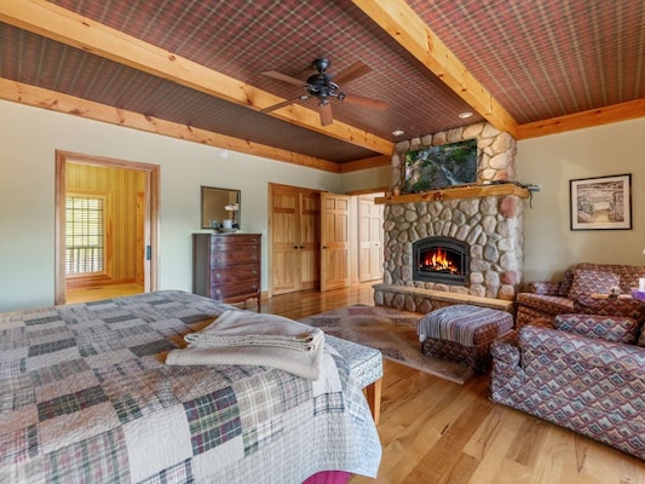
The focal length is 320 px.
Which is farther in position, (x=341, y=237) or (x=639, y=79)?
(x=341, y=237)

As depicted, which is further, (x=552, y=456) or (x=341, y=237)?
(x=341, y=237)

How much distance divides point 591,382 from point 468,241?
114 inches

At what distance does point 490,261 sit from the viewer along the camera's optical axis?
14.3 feet

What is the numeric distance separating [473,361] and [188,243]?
159 inches

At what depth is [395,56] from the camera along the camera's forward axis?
2.79m

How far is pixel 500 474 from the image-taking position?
1.60 m

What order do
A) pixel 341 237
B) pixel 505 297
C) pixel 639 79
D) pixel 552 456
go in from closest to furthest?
pixel 552 456 → pixel 639 79 → pixel 505 297 → pixel 341 237

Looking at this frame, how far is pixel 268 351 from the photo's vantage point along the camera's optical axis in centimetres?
113

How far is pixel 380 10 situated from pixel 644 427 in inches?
107

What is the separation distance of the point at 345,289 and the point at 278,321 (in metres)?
5.38

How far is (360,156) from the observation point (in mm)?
6458

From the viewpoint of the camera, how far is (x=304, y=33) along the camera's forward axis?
2447mm

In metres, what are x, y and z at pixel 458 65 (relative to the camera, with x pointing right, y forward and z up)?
(1.20, 2.87, 1.56)

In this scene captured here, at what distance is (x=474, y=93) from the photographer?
10.5 feet

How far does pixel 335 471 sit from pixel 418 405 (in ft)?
4.04

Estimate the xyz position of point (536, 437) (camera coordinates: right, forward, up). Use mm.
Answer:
(1242, 1880, -1134)

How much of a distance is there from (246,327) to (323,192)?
539 centimetres

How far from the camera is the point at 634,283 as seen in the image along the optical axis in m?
3.51

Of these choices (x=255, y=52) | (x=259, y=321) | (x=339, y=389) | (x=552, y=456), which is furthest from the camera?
(x=255, y=52)

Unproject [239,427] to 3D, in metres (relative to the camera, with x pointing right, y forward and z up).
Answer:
(-0.24, 0.94, -0.54)

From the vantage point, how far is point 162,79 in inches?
127

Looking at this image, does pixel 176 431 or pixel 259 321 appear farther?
pixel 259 321
